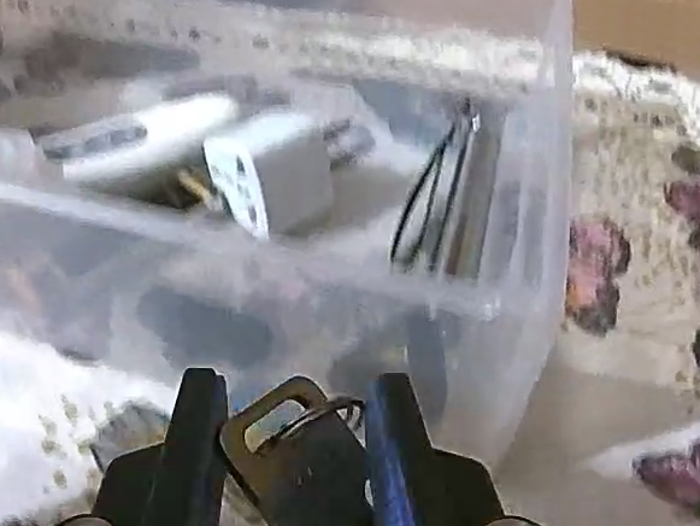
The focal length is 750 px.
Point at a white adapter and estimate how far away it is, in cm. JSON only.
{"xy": [268, 171], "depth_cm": 24.2}
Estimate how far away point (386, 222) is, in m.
0.270
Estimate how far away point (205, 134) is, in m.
0.285
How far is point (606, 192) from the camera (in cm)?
28.1
